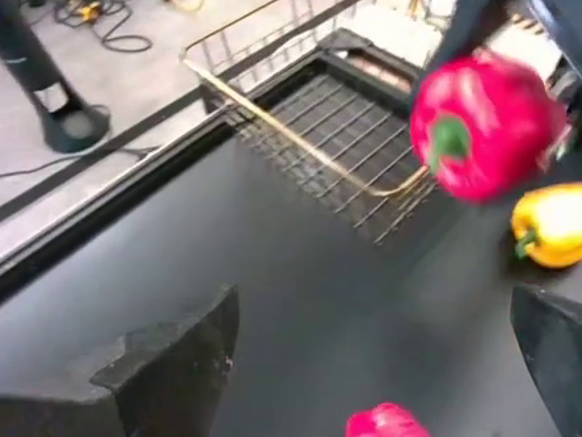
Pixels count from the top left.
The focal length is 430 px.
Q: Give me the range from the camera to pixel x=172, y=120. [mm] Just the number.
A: 1897
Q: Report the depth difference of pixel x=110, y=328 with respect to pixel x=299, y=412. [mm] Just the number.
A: 63
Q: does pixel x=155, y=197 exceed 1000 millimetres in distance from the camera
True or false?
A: false
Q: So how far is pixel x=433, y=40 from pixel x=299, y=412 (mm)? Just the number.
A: 536
